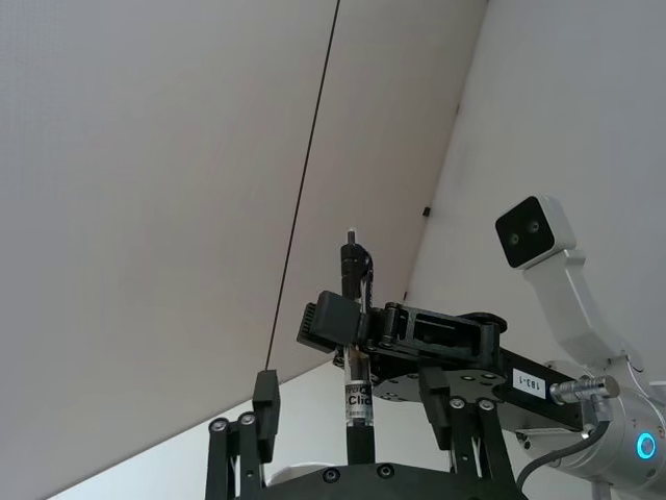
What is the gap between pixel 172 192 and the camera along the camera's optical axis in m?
0.347

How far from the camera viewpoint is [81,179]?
286 mm

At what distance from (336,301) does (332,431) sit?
1.321ft

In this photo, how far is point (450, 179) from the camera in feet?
2.652

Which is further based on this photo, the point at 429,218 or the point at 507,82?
the point at 429,218

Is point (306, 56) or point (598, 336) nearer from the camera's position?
point (598, 336)

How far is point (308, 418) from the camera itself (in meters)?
0.528

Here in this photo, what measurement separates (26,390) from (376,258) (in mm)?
520

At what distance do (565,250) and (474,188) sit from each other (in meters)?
0.543

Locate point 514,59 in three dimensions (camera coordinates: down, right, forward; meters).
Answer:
(-0.328, 0.320, 0.724)

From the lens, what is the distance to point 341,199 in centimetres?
56.8

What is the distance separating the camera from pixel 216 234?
403 mm

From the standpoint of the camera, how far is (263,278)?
481mm

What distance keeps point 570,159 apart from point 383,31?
391 mm

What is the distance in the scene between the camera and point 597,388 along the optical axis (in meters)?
0.184

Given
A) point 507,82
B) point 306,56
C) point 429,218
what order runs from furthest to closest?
point 429,218, point 507,82, point 306,56

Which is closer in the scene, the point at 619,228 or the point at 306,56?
the point at 306,56

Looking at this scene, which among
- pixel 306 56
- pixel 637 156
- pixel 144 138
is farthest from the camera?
pixel 637 156

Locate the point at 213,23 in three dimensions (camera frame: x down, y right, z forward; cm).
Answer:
(-18.1, -9.9, 33.4)

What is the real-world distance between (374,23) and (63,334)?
472 millimetres

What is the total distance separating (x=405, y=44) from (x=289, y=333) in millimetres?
439

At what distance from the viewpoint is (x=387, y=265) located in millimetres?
760

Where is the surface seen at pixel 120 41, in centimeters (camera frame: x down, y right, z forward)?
(-14.0, -14.8, 28.1)
